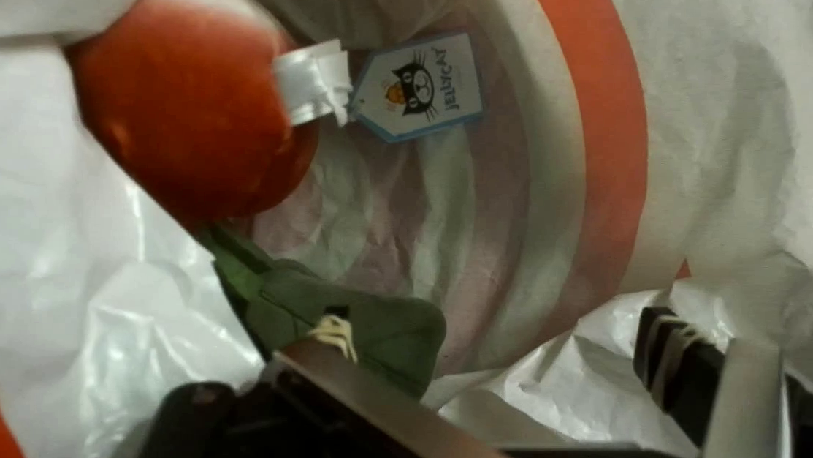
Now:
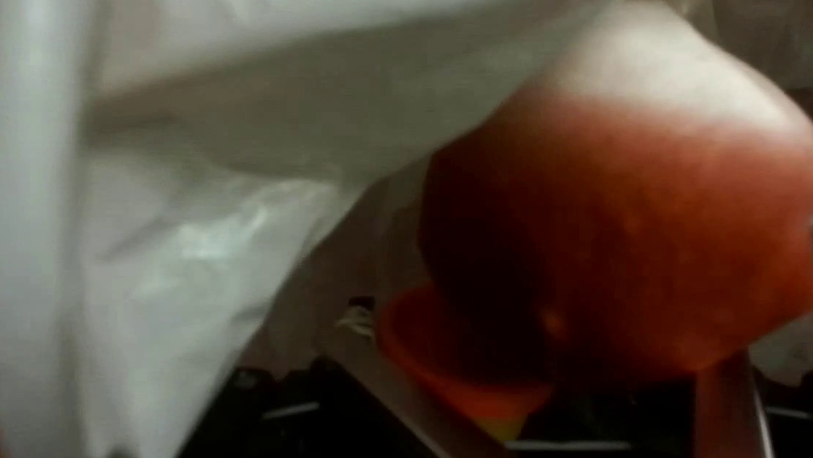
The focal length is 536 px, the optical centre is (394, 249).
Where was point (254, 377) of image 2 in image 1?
on the gripper
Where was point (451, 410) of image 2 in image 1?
on the gripper
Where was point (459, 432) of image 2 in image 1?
on the gripper
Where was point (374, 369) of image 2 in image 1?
on the gripper
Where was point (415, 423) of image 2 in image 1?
on the gripper
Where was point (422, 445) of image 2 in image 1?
on the gripper
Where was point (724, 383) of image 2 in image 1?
on the gripper
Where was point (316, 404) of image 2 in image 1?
on the gripper
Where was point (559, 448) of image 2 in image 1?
on the gripper
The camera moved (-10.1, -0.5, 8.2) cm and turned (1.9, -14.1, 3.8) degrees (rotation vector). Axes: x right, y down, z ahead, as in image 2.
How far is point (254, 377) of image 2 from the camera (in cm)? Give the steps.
Match in image 1: it moves with the camera, so can't triangulate
Estimated depth ~ 10.8 cm
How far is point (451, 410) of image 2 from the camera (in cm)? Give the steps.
Match in image 1: it moves with the camera, so can't triangulate
Estimated depth ~ 9.3 cm
